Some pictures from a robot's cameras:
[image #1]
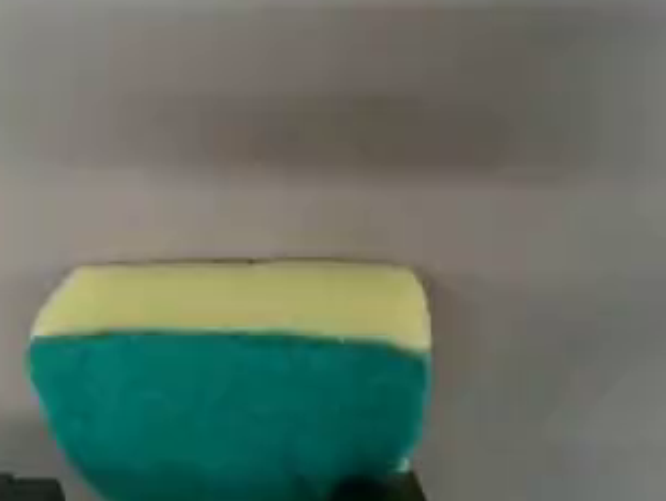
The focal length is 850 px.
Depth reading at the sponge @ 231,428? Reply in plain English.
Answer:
The depth is 13.5 centimeters.
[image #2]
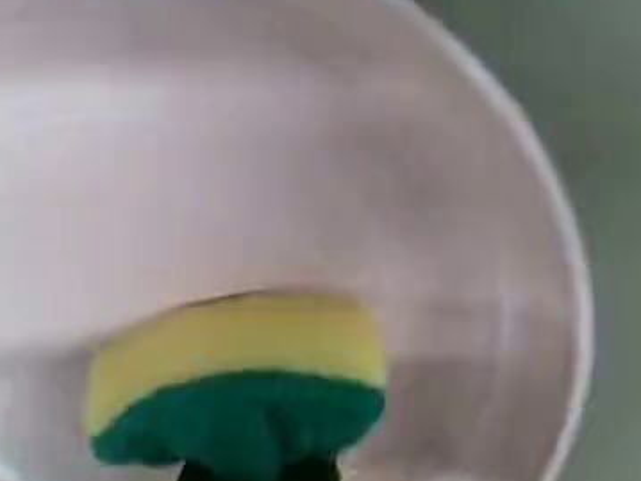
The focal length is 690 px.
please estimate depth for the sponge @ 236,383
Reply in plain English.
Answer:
The camera is 14.6 centimeters from the sponge @ 236,383.
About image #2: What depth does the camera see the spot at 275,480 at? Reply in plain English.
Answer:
Around 13.2 centimeters.
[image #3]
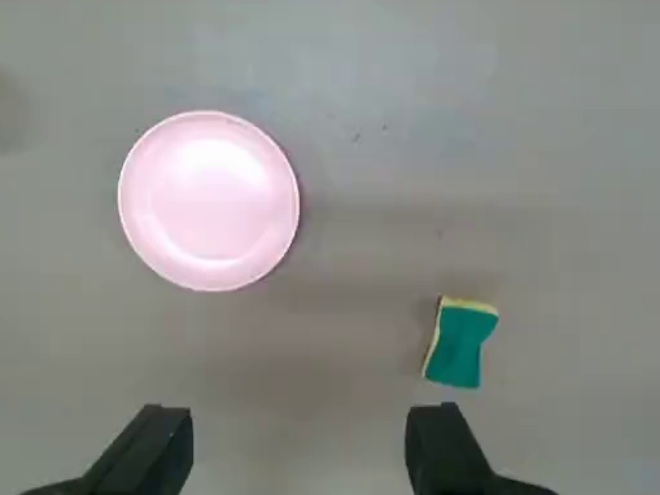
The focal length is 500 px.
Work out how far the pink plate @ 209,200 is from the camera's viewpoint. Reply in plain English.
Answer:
It's about 57.3 centimeters away.
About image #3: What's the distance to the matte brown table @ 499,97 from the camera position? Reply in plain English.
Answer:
54.9 centimeters or so.
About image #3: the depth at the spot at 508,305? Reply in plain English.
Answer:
I'd estimate 60.6 centimeters.
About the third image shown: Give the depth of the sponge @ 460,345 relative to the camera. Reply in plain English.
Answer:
It's 58.8 centimeters away.
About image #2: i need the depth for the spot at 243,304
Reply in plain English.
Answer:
About 15.6 centimeters.
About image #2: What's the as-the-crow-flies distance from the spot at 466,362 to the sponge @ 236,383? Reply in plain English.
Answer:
Close to 5.5 centimeters.
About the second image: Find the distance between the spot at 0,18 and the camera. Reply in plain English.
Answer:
12.8 centimeters, roughly.
